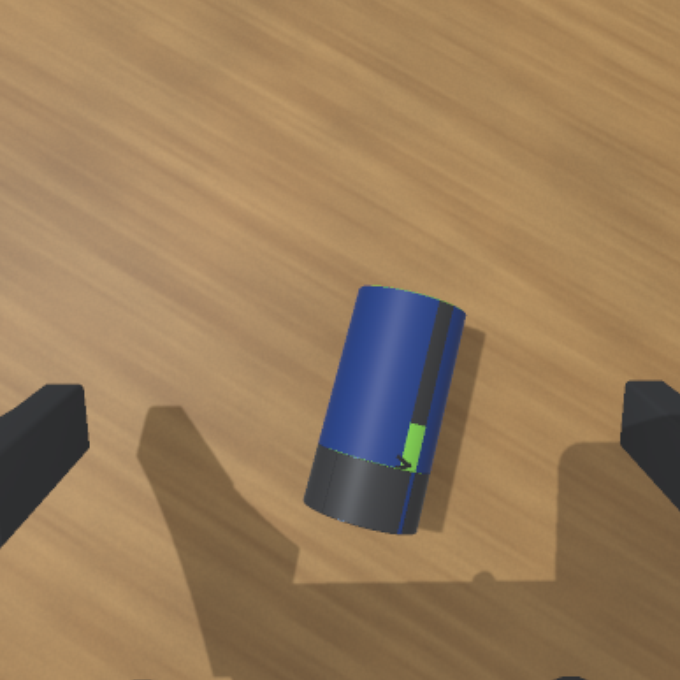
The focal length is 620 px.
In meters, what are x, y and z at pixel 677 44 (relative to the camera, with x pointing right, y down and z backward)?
(0.096, -0.084, -0.166)

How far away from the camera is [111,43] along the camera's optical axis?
0.17 metres

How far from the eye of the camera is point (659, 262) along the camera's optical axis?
161mm

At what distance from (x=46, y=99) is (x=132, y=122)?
0.079ft

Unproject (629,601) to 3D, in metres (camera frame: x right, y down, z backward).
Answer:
(0.070, 0.062, -0.153)

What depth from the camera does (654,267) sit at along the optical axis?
6.32 inches

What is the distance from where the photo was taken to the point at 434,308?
133 millimetres

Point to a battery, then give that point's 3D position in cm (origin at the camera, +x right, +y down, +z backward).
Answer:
(385, 410), at (1.0, 1.4, -13.1)

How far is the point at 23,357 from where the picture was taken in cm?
15.7

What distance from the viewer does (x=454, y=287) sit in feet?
0.52

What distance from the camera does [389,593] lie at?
15.3cm

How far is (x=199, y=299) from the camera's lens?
159 mm

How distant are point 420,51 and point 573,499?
12.5 cm
